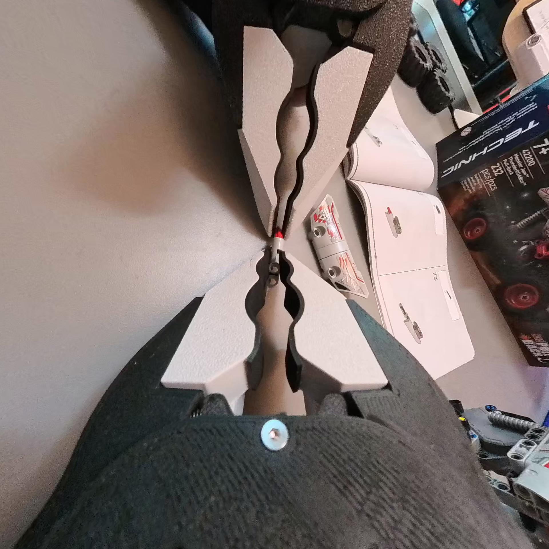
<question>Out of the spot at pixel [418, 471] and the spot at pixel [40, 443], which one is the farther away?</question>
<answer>The spot at pixel [40, 443] is deeper.</answer>
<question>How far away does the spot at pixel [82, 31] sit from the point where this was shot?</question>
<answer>About 0.135 m.</answer>
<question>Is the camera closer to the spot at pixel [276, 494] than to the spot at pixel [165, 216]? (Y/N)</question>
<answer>Y</answer>
